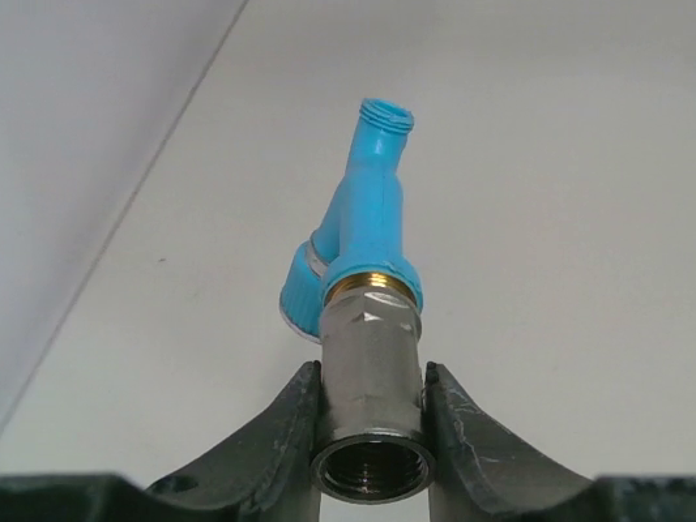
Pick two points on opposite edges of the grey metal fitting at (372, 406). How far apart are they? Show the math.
Real span: about 5.0 cm
Opposite edges: (372, 287), (372, 503)
Span in pixels = 503 - 287 = 216 px
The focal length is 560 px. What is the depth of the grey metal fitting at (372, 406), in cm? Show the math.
Depth = focal length * real span / span in pixels = 560 * 5.0 / 216 = 13.0 cm
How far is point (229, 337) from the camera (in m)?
0.54
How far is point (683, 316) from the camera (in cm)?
36.7
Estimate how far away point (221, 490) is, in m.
0.07
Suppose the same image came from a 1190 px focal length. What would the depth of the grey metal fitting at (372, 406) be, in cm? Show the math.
Depth = focal length * real span / span in pixels = 1190 * 5.0 / 216 = 27.5 cm
